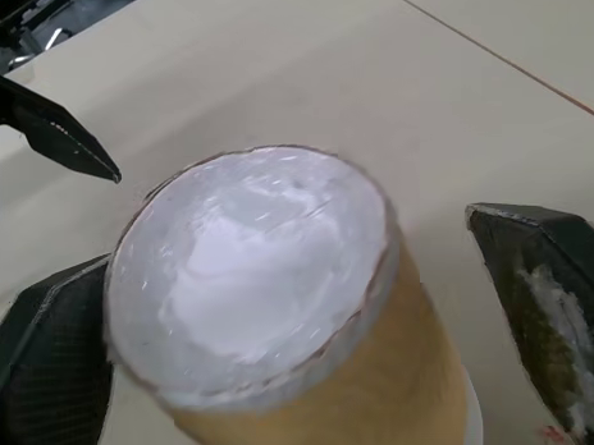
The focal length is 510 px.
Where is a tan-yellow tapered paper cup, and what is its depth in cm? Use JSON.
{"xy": [269, 310], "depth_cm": 7.9}
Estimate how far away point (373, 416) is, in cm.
8.0
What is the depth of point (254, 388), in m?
0.07
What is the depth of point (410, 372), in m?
0.08
